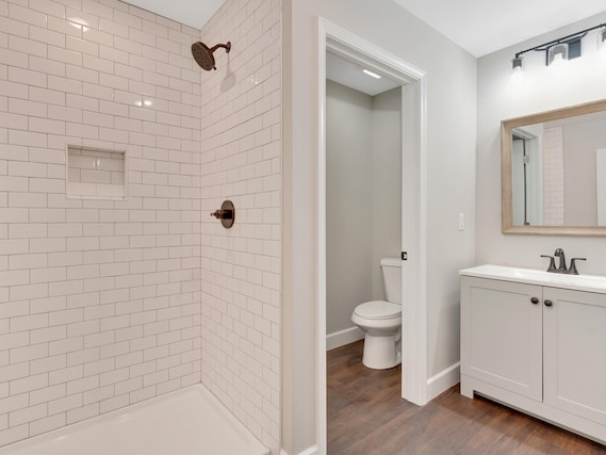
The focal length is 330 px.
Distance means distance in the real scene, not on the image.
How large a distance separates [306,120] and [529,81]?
6.28 feet

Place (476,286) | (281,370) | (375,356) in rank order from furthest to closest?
(375,356) → (476,286) → (281,370)

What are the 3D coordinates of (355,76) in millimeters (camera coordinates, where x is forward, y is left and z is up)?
(2966, -468, 1366)

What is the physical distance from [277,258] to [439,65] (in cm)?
183

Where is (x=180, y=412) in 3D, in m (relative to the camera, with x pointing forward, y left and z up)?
(1.95, 0.74, -1.11)

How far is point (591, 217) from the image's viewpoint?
213cm

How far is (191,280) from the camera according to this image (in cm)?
221

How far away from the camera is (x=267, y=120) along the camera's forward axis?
1.58 m

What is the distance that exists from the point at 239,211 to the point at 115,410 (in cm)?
139

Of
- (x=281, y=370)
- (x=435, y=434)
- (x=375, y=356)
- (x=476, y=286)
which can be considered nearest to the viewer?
(x=281, y=370)

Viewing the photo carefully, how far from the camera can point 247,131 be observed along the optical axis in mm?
1736

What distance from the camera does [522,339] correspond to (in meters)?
2.03

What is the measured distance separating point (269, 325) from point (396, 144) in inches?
93.2

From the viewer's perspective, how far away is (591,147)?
2.15 metres

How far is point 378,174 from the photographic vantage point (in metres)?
3.41

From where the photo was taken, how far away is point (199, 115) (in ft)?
7.32

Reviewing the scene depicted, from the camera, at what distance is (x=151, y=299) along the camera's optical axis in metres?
2.04

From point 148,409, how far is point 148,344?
0.38m

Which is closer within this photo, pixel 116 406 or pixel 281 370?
pixel 281 370

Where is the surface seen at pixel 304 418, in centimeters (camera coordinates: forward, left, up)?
(154, 0, -90)

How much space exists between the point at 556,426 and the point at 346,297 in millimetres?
1723

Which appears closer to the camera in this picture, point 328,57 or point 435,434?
point 435,434

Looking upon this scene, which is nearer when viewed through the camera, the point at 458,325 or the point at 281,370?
the point at 281,370
